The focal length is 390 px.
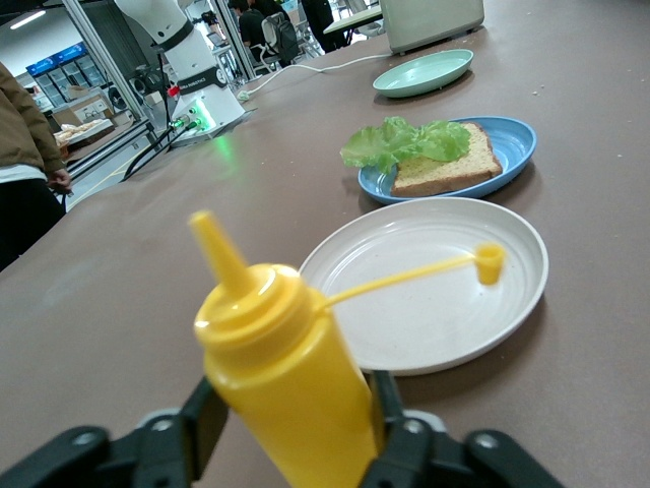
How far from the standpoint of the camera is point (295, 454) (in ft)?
0.42

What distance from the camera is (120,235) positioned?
661mm

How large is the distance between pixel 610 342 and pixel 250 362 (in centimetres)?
22.8

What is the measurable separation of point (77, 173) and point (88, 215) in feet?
3.17

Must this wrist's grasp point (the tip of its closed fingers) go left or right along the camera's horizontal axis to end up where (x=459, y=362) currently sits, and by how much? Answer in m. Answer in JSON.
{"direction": "right", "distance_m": 0.089}

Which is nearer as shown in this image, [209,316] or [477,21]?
[209,316]

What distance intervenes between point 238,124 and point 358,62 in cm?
43.1

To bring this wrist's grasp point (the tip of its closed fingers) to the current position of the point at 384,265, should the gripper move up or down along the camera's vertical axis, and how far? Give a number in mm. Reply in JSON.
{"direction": "up", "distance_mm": 42}

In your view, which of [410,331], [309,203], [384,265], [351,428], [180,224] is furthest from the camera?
[180,224]

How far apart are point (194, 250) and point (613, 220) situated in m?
0.46

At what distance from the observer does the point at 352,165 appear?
1.645 feet

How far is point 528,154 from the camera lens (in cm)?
38.2

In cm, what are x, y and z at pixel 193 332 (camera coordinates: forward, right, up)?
(37.8, -12.9, -8.4)

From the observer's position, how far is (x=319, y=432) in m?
0.12

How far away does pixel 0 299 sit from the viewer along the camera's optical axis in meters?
0.61

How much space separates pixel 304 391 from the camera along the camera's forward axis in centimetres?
11.5

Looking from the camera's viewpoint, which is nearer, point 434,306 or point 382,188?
point 434,306

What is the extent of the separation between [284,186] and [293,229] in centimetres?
13.7

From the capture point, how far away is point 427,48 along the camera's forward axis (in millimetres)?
1064

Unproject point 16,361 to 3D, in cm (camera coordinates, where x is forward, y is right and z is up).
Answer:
(44.6, -35.6, -13.3)

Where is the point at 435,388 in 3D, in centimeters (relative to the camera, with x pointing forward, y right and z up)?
(24.7, 6.8, -9.0)

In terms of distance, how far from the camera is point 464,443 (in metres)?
0.11

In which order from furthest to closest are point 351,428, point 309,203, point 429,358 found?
point 309,203 → point 429,358 → point 351,428

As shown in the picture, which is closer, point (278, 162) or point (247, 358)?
point (247, 358)

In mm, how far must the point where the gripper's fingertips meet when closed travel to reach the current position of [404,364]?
110

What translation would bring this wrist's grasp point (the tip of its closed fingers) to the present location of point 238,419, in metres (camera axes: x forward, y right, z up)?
(0.116, -0.053, -0.064)

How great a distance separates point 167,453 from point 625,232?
341 mm
